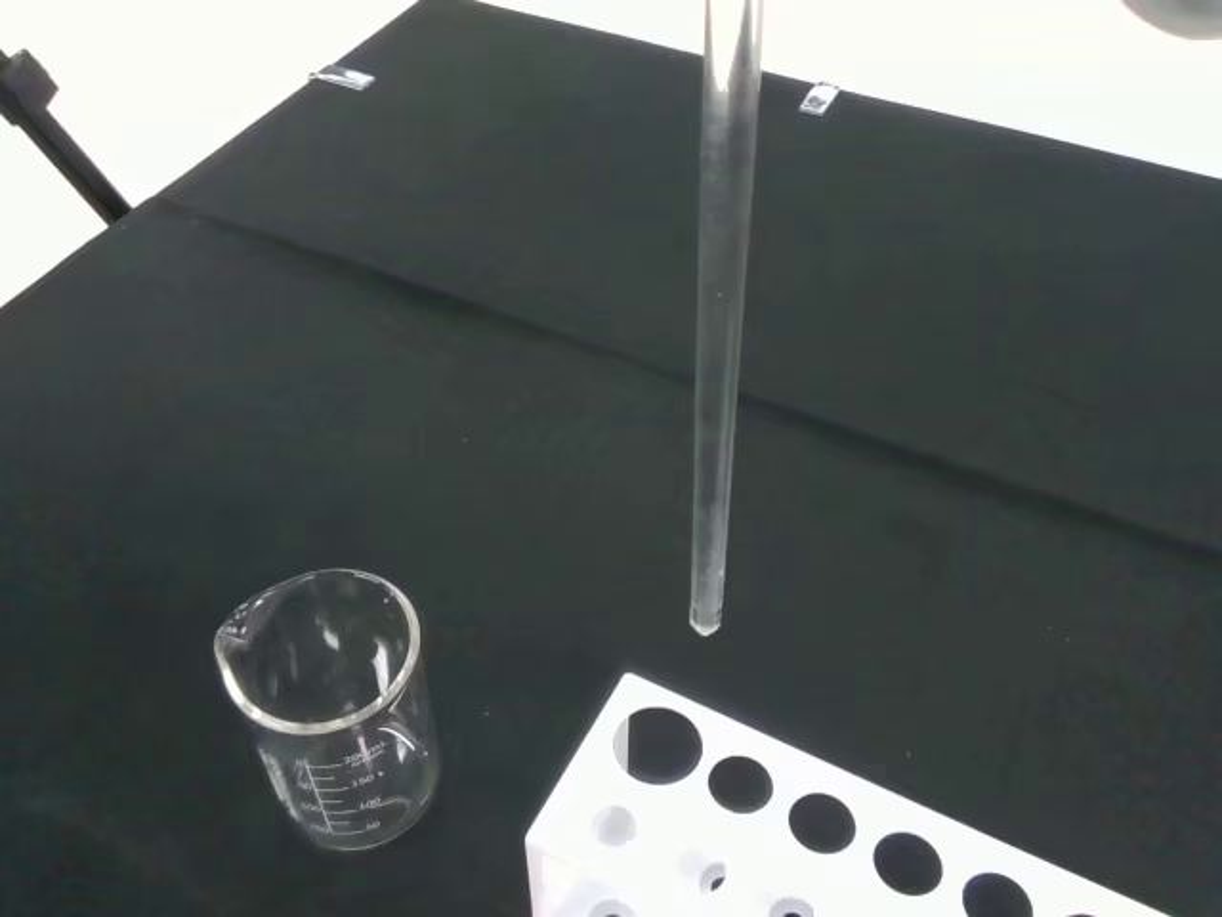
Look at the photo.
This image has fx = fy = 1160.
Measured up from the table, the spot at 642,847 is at 8.8 centimetres.
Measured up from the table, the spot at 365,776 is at 5.7 centimetres.
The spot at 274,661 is 6.9 centimetres above the table.
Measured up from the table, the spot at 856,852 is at 8.8 centimetres.
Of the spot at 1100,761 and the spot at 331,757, the spot at 331,757 is higher.
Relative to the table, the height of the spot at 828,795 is 8.5 centimetres.
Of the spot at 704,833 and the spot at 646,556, the spot at 704,833 is higher.
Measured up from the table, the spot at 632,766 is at 8.1 centimetres.
